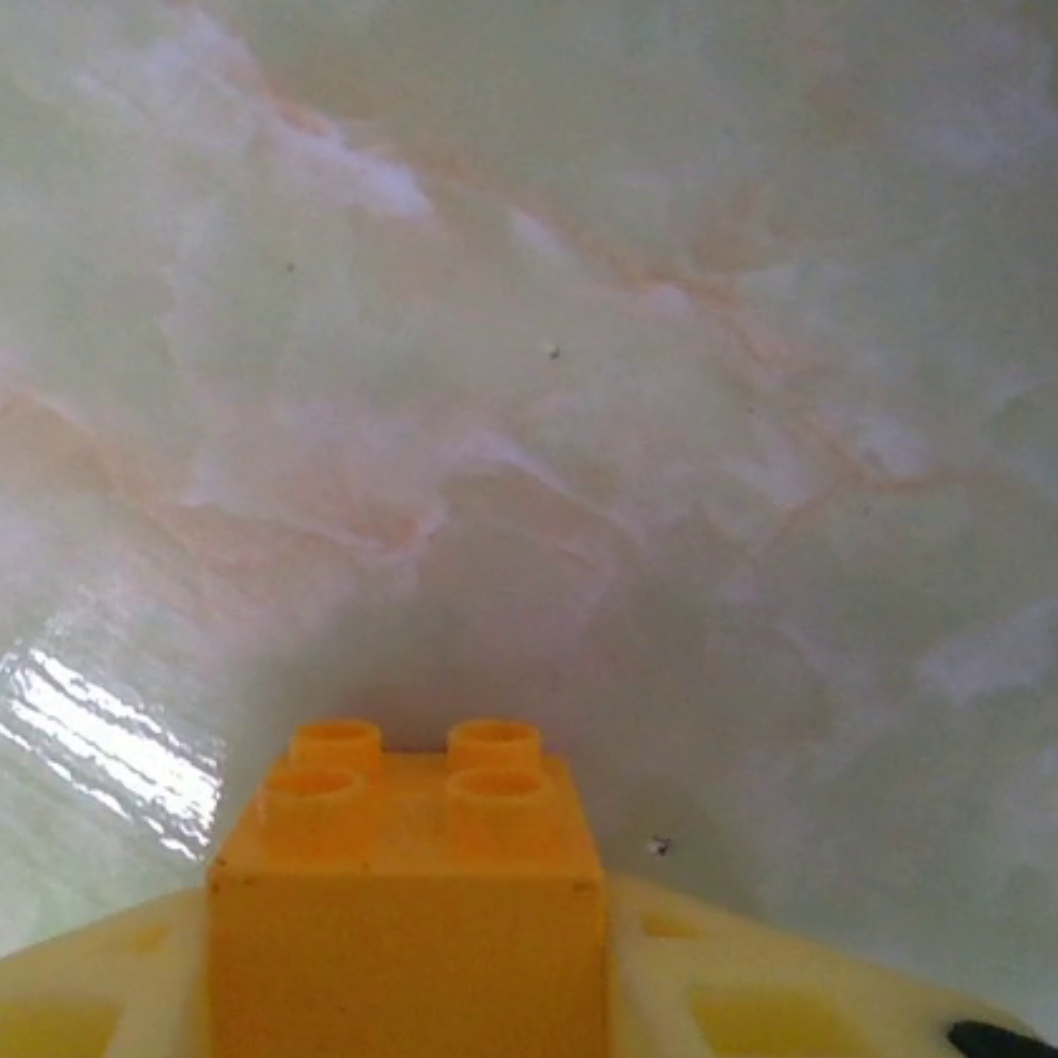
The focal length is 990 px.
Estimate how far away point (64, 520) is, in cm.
11.1
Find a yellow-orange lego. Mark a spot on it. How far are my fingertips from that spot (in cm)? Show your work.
Where the fingertips would meet: pixel (403, 930), depth ~ 9.3 cm
Yellow-orange lego: pixel (404, 1001), depth ~ 7.8 cm
Ahead = object depth - fingertip depth = 7.8 - 9.3 = -1.5 cm
Right of the fingertips ~ 0.0 cm
Down from the fingertips ~ 0.0 cm
Distance = sqrt(ahead**2 + right**2 + down**2) = sqrt((-1.5)**2 + 0.0**2 + 0.0**2) = 1.5 cm
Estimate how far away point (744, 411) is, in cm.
10.1
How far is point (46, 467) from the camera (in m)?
0.111
